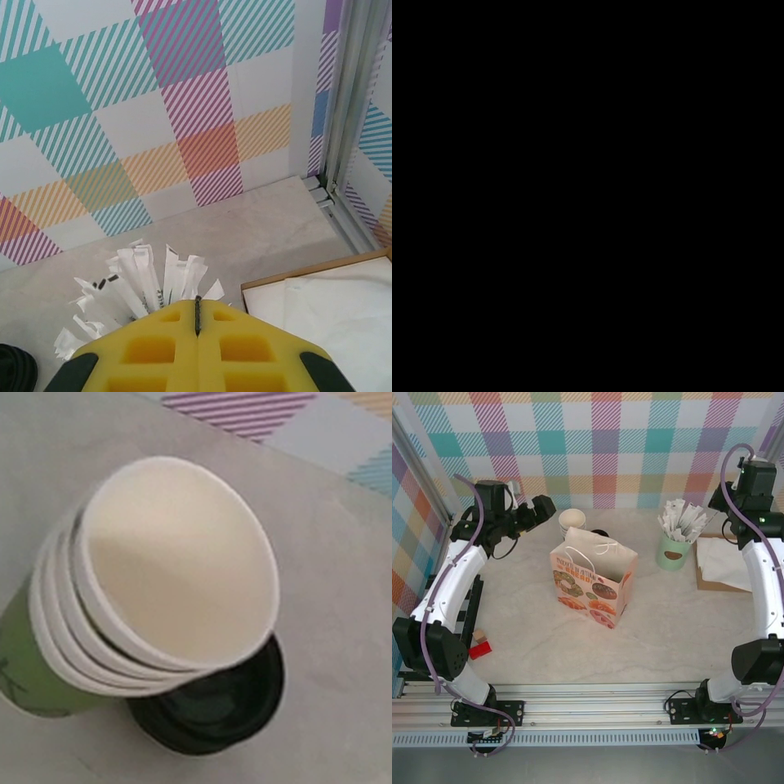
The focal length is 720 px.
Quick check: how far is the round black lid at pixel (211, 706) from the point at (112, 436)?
roughly 7.6 inches

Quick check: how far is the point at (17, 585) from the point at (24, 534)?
roughly 1.3 inches

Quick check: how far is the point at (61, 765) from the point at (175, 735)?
roughly 2.4 inches

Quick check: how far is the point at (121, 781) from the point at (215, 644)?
roughly 5.5 inches

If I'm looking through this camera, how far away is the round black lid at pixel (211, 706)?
roughly 16.5 inches

